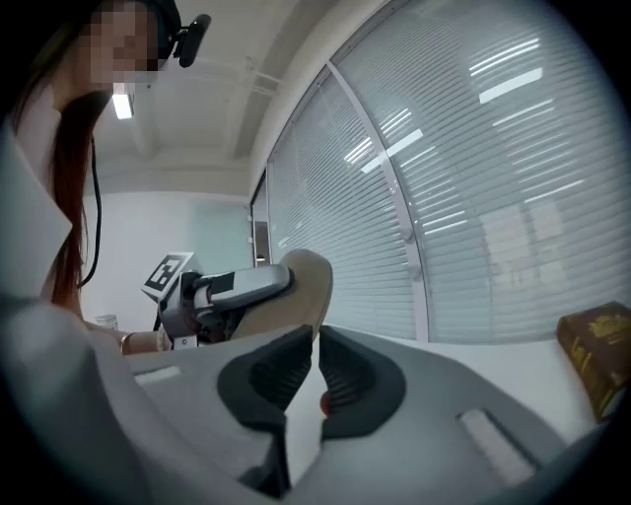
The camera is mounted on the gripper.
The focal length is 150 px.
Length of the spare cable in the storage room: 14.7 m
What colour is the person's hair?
Reddish brown

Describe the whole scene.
A wrist or hand-held gripper camera looks across a room with a light-coloured table and large glass panels with horizontal blinds. A person with long reddish-brown hair, wearing headgear, leans in on the left near another gripper device with a black-and-white marker. A brown item with gold decoration sits on the right.

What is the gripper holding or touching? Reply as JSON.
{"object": "thin white flat item", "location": "between the gripper's jaws"}

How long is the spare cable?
14.7 m

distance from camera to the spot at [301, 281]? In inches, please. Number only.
6.3

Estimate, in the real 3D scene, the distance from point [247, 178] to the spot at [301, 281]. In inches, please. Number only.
115.5

